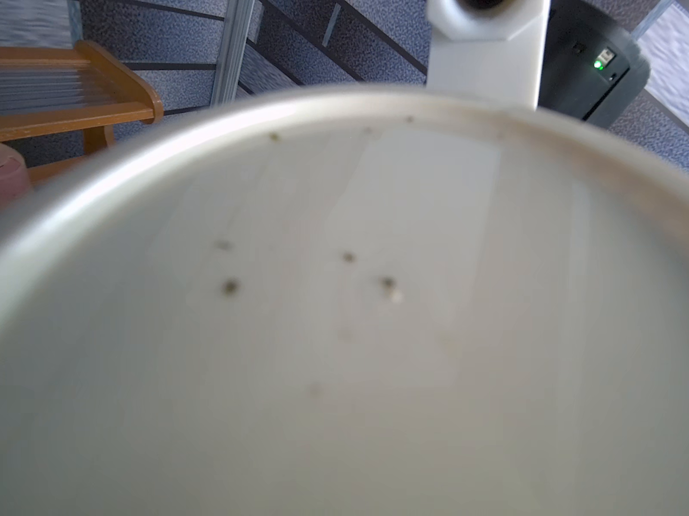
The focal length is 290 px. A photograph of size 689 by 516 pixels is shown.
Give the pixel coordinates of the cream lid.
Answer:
[354,312]

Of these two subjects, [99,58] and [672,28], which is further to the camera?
[672,28]

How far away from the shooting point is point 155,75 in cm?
59.2

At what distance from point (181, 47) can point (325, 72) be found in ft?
0.921

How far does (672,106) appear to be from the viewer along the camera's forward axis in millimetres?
418

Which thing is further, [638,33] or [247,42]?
[247,42]

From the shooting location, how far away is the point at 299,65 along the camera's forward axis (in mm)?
639

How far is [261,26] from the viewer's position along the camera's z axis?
63.8 centimetres

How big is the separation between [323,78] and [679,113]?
0.635m

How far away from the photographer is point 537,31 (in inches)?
3.52

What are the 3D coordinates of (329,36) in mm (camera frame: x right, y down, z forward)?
(-27, -417, 586)

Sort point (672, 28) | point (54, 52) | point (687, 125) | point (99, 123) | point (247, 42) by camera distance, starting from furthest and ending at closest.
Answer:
point (247, 42), point (687, 125), point (672, 28), point (54, 52), point (99, 123)

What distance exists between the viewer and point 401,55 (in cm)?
54.5

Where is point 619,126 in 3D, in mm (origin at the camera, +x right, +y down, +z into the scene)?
(474, -213, 457)

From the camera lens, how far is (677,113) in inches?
16.49

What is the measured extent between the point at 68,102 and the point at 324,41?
17.99 inches

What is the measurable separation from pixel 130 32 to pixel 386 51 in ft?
1.436

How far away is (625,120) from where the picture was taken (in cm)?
45.1
